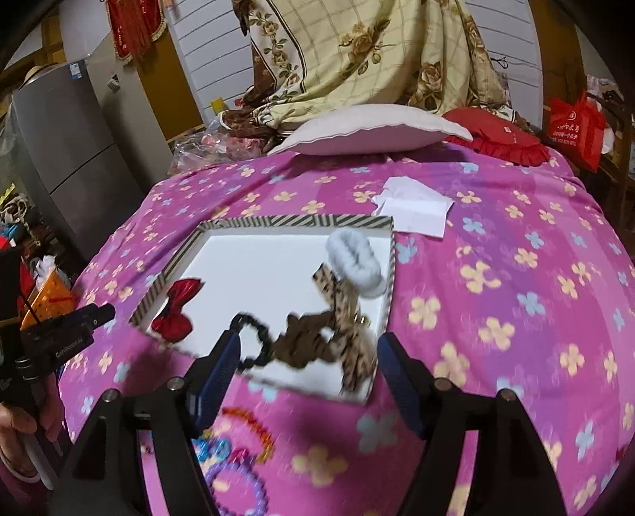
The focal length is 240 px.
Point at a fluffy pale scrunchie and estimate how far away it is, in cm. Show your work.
Position in the image: (357, 261)
Edges: (338, 228), (370, 299)
Size in pixels = √((370 − 338)² + (299 − 228)²) = 78 px
Physical size ≈ 8.7 cm
Distance from the camera = focal length × physical size / size in pixels = 240 × 8.7 / 78 = 26.8 cm
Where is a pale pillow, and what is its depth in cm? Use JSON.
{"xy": [368, 131], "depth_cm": 40.9}
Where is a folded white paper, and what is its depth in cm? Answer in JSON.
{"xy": [417, 206], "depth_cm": 31.9}
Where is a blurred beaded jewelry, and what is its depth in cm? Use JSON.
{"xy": [224, 449], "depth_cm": 17.6}
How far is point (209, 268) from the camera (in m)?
0.36
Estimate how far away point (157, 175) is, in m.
1.45
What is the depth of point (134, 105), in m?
1.02
